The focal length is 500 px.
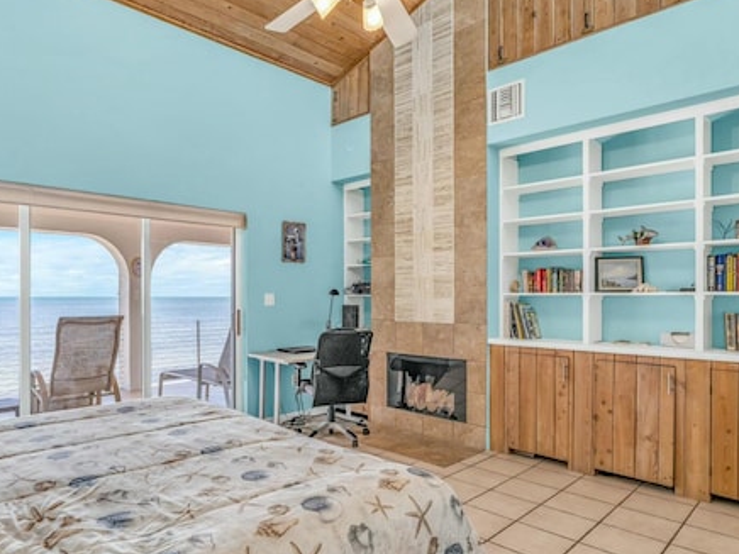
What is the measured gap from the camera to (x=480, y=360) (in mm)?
4010

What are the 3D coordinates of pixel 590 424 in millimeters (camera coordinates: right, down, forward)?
(1474, 1004, 3538)

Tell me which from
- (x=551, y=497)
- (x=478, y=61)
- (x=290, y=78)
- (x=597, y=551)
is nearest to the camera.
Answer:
(x=597, y=551)

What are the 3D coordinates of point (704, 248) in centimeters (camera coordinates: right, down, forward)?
(198, -16, 326)

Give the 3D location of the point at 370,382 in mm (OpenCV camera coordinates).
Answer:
(-10, 989, 4671)

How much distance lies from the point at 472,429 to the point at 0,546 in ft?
11.4

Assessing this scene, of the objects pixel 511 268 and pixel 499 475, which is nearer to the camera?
pixel 499 475

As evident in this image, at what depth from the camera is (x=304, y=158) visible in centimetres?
498

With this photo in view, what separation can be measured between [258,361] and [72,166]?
87.8 inches

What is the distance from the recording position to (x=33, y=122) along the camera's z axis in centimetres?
317

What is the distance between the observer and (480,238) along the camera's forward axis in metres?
4.02

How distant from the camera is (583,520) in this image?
281cm

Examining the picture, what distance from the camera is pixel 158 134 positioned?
3845 mm

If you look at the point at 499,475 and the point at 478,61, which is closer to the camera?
the point at 499,475

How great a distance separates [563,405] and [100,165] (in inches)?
147

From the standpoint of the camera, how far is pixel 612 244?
3.84 meters

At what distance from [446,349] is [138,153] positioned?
291 centimetres

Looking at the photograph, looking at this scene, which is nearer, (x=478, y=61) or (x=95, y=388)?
(x=95, y=388)

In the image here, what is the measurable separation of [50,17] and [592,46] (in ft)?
12.0

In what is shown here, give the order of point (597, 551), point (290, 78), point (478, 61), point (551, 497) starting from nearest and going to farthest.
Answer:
point (597, 551), point (551, 497), point (478, 61), point (290, 78)

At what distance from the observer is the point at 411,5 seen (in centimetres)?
449

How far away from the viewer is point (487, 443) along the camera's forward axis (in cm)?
399

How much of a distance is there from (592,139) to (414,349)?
81.5 inches
